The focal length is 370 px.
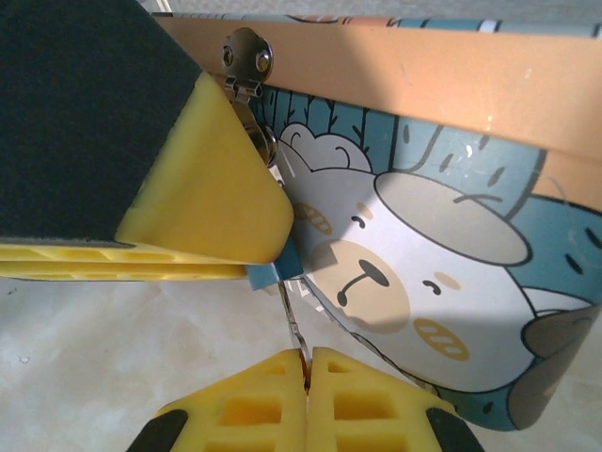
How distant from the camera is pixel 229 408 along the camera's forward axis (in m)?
0.070

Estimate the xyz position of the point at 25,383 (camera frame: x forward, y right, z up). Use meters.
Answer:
(0.183, -0.137, -0.077)

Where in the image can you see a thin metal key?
[294,331]

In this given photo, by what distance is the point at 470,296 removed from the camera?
0.216 ft

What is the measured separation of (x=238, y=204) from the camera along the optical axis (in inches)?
2.91

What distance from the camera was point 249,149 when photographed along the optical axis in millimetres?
75

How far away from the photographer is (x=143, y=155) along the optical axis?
61 millimetres

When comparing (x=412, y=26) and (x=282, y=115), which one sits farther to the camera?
(x=282, y=115)

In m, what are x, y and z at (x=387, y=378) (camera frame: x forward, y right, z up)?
(0.075, 0.017, -0.030)

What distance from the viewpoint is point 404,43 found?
62mm

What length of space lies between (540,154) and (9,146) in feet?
0.248

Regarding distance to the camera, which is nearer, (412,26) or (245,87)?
(412,26)

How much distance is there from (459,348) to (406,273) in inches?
0.68

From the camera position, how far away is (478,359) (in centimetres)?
6.8

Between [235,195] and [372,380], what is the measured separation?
0.046 m

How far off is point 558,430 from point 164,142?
0.505ft

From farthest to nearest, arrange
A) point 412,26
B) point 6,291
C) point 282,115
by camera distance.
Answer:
point 6,291, point 282,115, point 412,26

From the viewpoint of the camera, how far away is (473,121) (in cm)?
5.7
